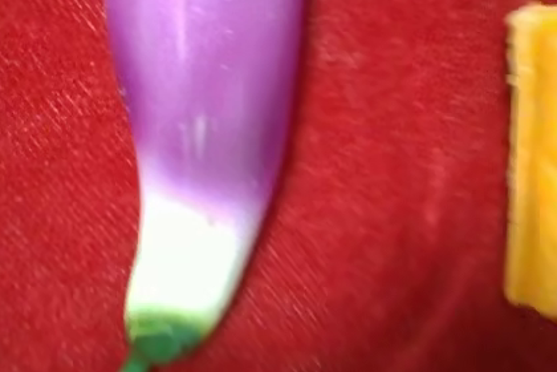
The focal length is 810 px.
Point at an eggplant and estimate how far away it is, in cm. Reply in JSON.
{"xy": [202, 16], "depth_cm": 18.6}
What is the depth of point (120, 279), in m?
0.251
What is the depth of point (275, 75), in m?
0.196
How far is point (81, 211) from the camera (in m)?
0.246
